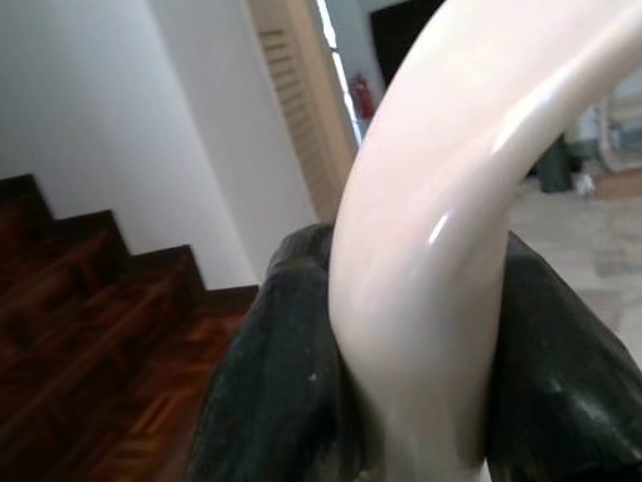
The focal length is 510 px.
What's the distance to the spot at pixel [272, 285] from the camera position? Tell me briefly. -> The spot at pixel [272, 285] has a depth from the camera of 6.5 cm.
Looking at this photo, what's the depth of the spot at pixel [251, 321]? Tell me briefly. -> From the lens, the spot at pixel [251, 321] is about 6.2 cm away.
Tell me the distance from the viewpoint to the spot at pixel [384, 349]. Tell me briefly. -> In camera coordinates, the spot at pixel [384, 349] has a depth of 5.7 cm.
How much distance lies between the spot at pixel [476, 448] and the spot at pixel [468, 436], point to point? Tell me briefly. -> The distance from the spot at pixel [476, 448] to the spot at pixel [468, 436] is 0.4 cm.
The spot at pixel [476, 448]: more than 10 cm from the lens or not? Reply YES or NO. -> NO
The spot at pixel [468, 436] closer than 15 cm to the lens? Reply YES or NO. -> YES
